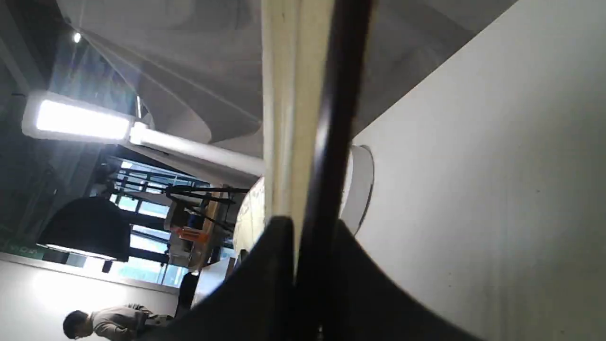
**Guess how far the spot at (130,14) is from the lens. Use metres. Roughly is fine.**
~1.83 meters

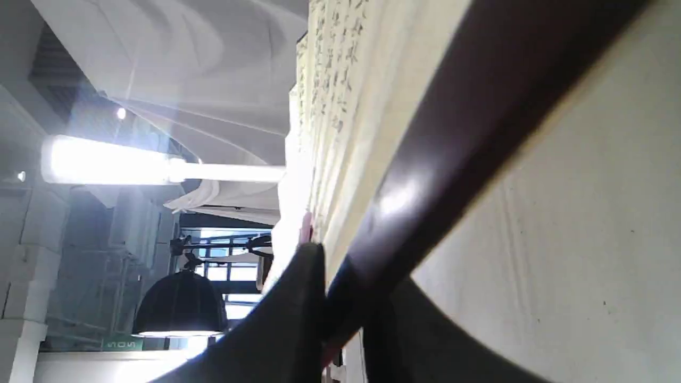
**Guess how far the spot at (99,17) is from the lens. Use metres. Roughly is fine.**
~1.67 meters

